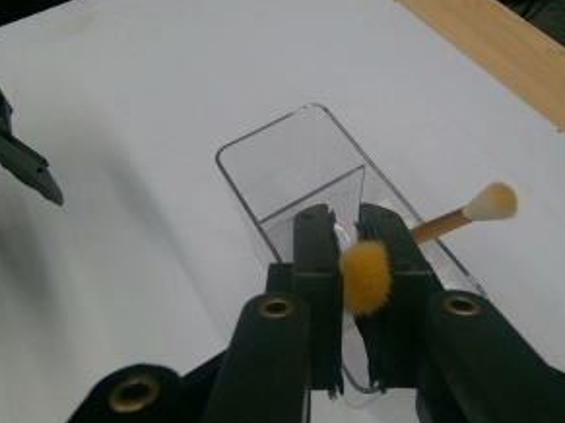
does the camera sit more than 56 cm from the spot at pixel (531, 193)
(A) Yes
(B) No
(B) No
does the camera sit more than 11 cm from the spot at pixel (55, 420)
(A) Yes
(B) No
(A) Yes
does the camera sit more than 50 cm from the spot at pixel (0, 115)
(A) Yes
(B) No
(B) No
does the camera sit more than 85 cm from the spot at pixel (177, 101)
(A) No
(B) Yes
(A) No
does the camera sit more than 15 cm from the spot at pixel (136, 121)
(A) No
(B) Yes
(B) Yes
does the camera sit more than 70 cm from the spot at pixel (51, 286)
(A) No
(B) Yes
(A) No
